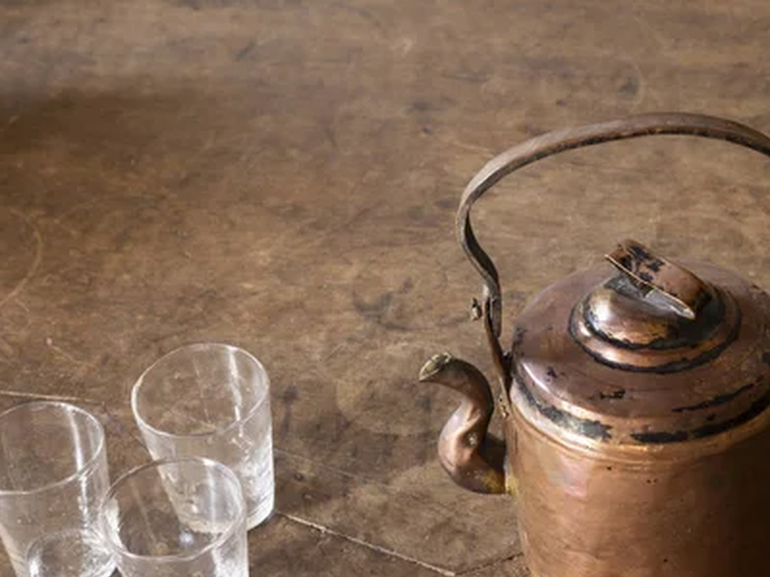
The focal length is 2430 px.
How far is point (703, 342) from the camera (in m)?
1.10
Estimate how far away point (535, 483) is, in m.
1.14
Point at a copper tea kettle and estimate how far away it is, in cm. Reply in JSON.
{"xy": [641, 415], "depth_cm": 108.4}
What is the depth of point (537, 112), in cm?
155.2
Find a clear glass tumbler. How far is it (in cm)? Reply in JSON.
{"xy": [184, 556], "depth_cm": 113.2}
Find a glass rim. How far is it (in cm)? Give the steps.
Position in the image: (165, 464)
Endpoints: (97, 523), (244, 494)
Size in the image = sqrt((244 - 97)**2 + (523 - 494)**2) = 150 px
True size ~ 7.0 cm
Depth = focal length * true size / size in the image = 2430 * 7.0 / 150 = 113.4 cm
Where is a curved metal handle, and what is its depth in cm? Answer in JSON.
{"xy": [632, 132], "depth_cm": 105.4}
